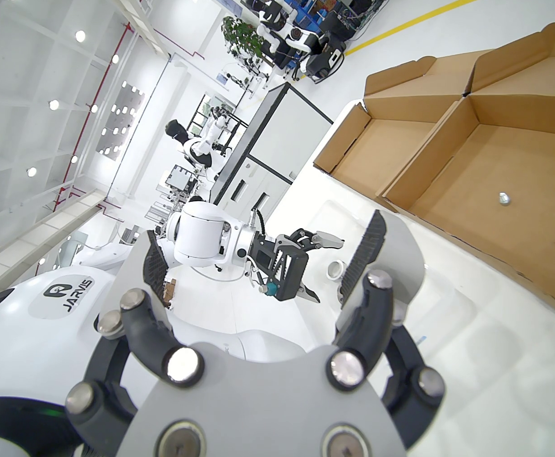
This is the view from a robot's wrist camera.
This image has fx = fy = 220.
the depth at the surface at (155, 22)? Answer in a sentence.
In this image, the depth of the surface at (155, 22) is roughly 3.65 m.
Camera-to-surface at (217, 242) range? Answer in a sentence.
The distance from the camera to the surface at (217, 242) is 0.36 m.
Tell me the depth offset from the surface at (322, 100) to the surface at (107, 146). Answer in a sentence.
With the surface at (322, 100) set to zero depth, the surface at (107, 146) sits at 1.64 m.
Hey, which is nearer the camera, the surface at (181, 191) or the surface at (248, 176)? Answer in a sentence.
Of the surface at (181, 191) and the surface at (248, 176), the shallower in depth is the surface at (248, 176).
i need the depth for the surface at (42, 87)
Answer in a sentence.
The surface at (42, 87) has a depth from the camera of 2.82 m.
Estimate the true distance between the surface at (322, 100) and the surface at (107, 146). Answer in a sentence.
The estimated distance from the surface at (107, 146) to the surface at (322, 100) is 4.77 m.
